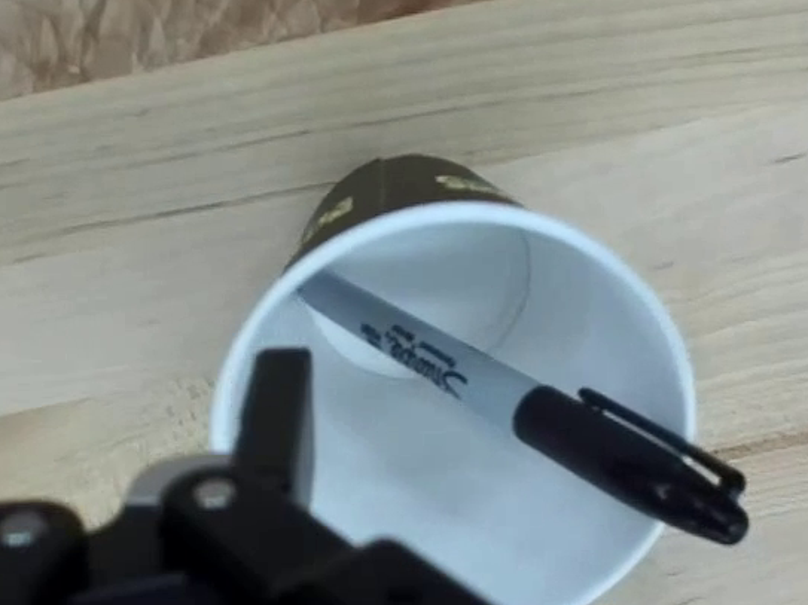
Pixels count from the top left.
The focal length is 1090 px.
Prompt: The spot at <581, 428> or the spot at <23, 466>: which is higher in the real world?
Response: The spot at <581, 428>

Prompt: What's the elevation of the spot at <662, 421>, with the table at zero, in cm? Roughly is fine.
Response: 10 cm

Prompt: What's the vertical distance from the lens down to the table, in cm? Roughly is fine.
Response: 29 cm

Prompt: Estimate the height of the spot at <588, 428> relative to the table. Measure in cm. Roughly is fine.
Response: 10 cm

